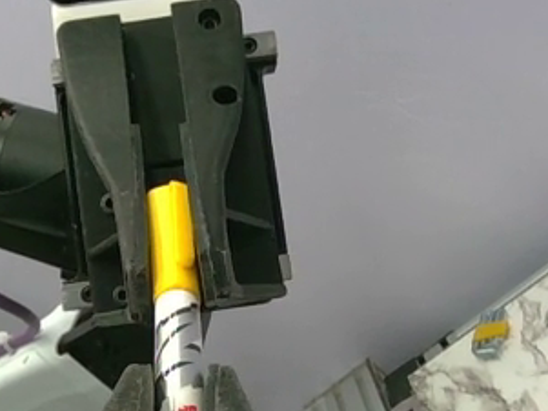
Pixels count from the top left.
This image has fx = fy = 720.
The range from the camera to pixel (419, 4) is 647 mm.
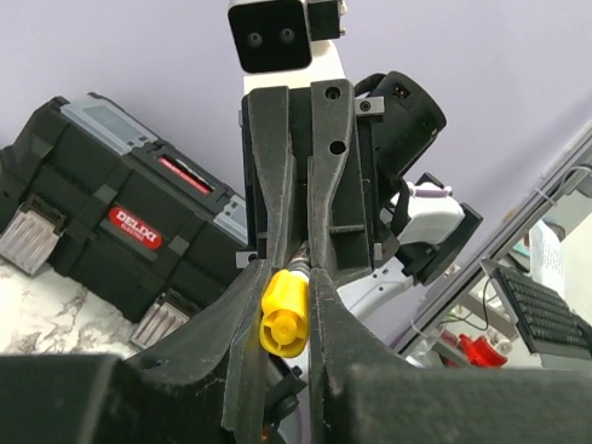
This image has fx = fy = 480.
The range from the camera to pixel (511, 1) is 722 mm.
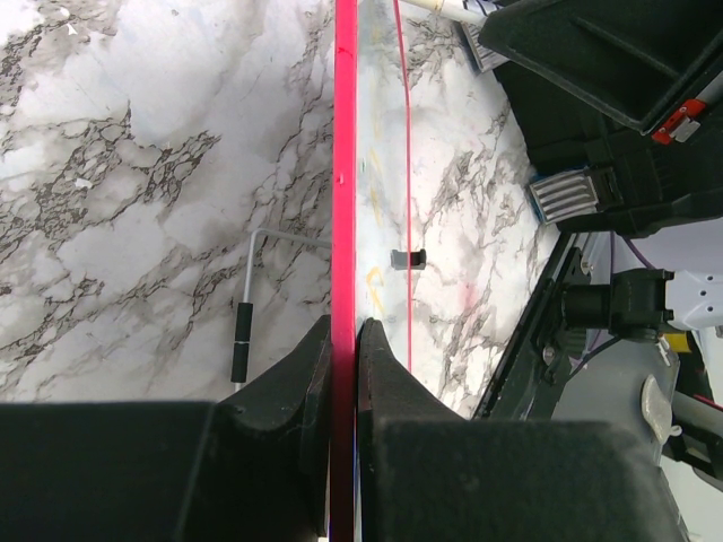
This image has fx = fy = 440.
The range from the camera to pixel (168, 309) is 274 mm.
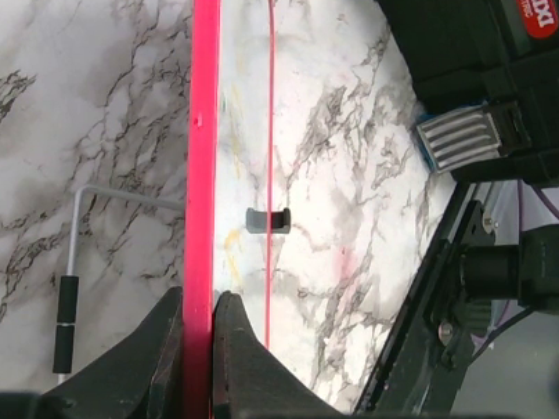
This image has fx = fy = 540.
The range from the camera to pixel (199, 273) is 115 mm.
